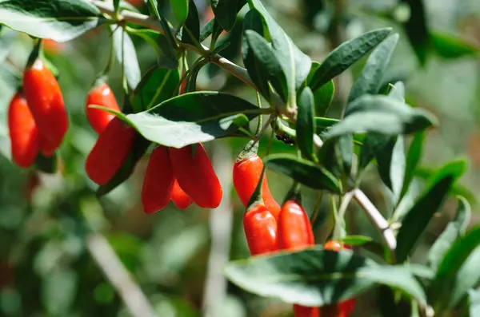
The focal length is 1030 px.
For the green leaf at (318, 275), the width is 1.1 centimetres.
Between the elongated red fruit at (46, 102) and the green leaf at (318, 275), the distance is 9.1 centimetres.
Given the green leaf at (318, 275) and the elongated red fruit at (46, 102), the farther one from the lens is the elongated red fruit.
Edge to edge, the elongated red fruit at (46, 102) spans 0.8 centimetres.
